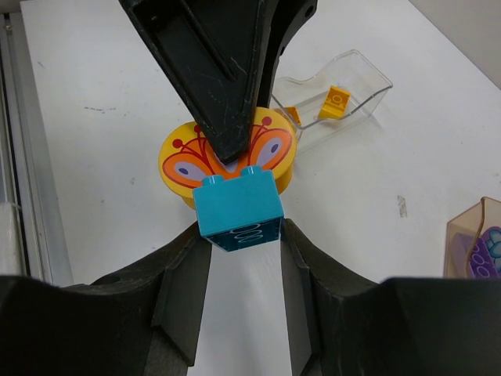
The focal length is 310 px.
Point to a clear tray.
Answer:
(368, 83)

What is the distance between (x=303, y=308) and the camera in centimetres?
7.1

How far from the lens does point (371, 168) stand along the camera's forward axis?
1.364ft

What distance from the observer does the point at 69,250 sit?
32.1 centimetres

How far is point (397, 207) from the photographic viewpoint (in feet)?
1.284

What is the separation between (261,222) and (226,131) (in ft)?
0.154

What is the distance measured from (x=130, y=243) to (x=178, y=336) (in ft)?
0.892

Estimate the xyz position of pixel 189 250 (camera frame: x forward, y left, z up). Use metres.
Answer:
(0.101, 0.022, -0.021)

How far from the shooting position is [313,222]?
36.8 cm

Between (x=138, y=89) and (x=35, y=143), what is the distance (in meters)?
0.147

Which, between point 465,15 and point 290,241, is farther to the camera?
point 465,15

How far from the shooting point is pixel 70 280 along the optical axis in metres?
0.307

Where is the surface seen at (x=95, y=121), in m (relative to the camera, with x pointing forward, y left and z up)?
(0.401, 0.213, 0.084)

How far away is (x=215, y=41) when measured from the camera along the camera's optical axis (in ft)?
0.456

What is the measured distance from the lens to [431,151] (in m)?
0.443

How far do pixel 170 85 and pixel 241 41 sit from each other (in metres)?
0.338

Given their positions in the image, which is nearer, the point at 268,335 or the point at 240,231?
the point at 240,231

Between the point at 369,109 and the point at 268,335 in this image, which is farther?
the point at 369,109
